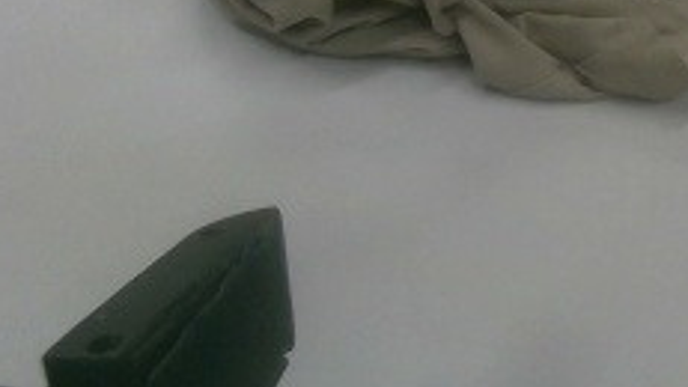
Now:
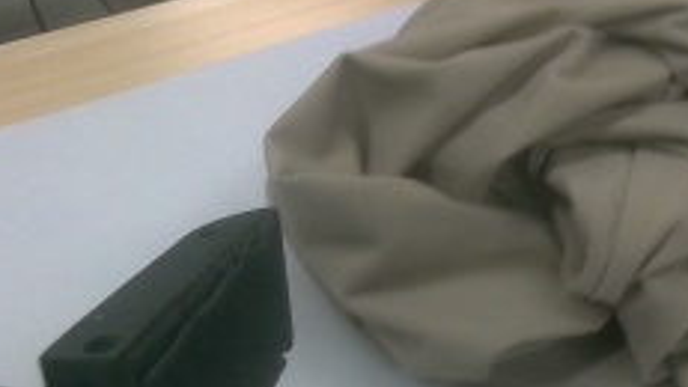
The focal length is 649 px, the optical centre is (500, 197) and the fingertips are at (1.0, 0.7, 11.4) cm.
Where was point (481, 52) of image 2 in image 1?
out of view
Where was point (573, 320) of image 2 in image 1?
out of view
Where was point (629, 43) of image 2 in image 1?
out of view
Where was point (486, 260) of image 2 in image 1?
out of view
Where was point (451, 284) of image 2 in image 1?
out of view
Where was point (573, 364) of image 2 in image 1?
[394, 34]
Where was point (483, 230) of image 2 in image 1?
out of view
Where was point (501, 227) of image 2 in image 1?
out of view
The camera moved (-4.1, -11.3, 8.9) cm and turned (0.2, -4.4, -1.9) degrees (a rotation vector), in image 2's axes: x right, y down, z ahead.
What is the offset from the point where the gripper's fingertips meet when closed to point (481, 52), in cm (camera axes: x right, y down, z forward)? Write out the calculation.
Same point in image 1: out of view, so can't triangulate
Estimated depth ≈ 16.5 cm
Right of the camera = (x - centre x) × depth / focal length = (481 - 500) × 16.5 / 649 = -0.5 cm
Down from the camera = (y - centre y) × depth / focal length = (52 - 197) × 16.5 / 649 = -3.7 cm
Offset = (right, down, depth) - fingertips = (-0.5, -3.7, 16.5) - (1.0, 0.7, 11.4) = (-1.5, -4.4, 5.1) cm
If I closed now, would that point be between the fingertips? no
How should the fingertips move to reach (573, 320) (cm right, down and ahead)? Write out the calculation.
Same point in image 1: out of view, so can't triangulate
Estimated depth ≈ 16.3 cm
Right of the camera = (x - centre x) × depth / focal length = (573 - 500) × 16.3 / 649 = 1.8 cm
Down from the camera = (y - centre y) × depth / focal length = (320 - 197) × 16.3 / 649 = 3.1 cm
Offset = (right, down, depth) - fingertips = (1.8, 3.1, 16.3) - (1.0, 0.7, 11.4) = (0.8, 2.4, 4.9) cm
If I closed now, would that point be between the fingertips? no
